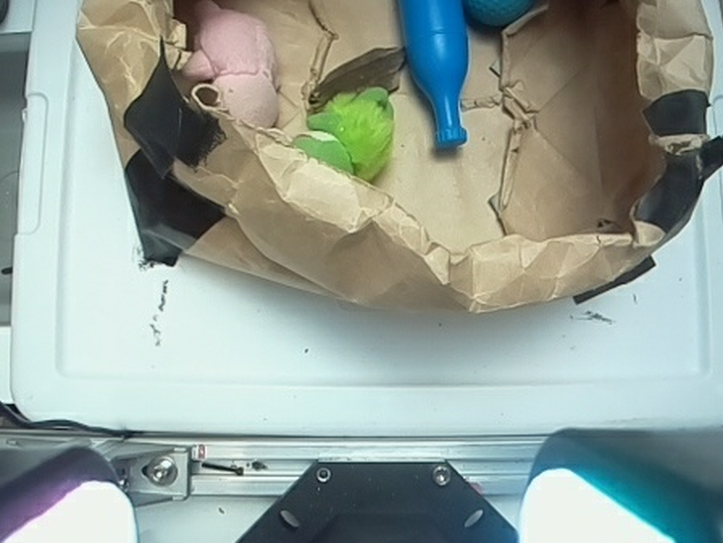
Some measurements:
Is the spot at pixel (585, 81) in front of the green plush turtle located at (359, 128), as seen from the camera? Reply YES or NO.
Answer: NO
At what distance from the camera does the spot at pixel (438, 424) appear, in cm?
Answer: 28.4
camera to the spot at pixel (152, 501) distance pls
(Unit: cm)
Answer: 27.0
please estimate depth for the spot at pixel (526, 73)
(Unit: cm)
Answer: 30.9
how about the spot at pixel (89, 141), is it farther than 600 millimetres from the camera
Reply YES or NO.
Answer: NO
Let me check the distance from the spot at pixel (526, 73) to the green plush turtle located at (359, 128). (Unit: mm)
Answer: 114
